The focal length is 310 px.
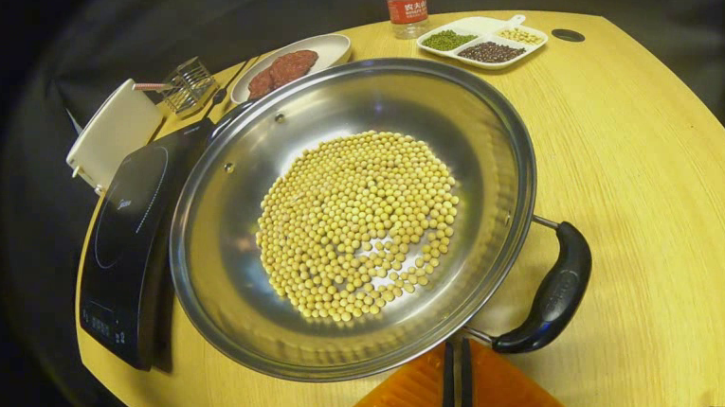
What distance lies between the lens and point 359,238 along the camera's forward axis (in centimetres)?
21.6

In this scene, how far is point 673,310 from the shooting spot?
11.1cm

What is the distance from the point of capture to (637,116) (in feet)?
0.694

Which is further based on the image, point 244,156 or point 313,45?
point 313,45

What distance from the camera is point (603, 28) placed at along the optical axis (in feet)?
1.077

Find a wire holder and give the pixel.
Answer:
(189, 83)

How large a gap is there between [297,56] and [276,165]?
0.975 ft

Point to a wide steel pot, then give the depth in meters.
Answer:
[226, 195], 0.262 meters

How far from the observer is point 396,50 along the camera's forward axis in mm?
425

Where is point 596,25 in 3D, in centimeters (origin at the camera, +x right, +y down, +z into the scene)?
(38.5, -39.6, 34.0)

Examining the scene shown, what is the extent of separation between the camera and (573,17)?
37.2 cm

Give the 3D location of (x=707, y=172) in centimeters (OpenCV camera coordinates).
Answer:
(32.2, -4.5, 14.6)

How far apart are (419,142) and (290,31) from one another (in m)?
0.543

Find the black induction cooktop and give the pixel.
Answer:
(122,238)

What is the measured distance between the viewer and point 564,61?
295 mm

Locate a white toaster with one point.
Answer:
(113, 133)

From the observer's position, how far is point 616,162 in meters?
0.195

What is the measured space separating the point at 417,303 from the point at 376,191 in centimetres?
10.0

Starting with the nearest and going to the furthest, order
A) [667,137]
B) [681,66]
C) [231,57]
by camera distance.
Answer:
[667,137] → [681,66] → [231,57]

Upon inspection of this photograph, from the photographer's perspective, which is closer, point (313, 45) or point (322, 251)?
point (322, 251)

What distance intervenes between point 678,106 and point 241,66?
2.658 feet
